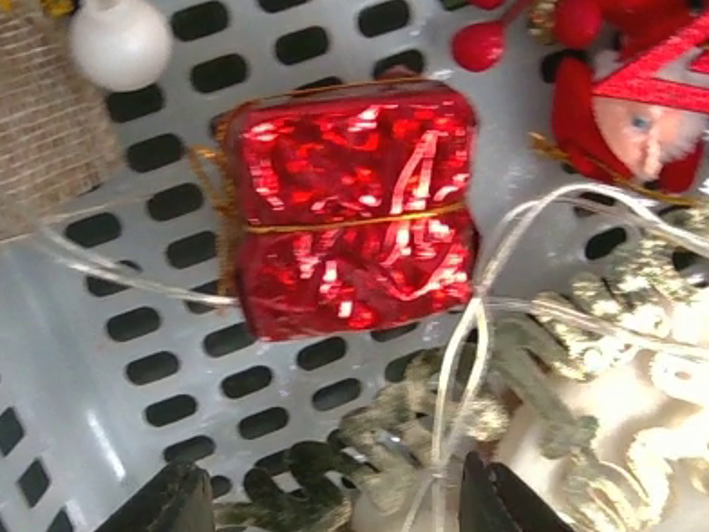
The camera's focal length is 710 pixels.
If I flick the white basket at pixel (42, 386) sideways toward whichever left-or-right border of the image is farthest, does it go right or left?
Right.
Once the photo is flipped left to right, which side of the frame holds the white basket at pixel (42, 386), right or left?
Right.
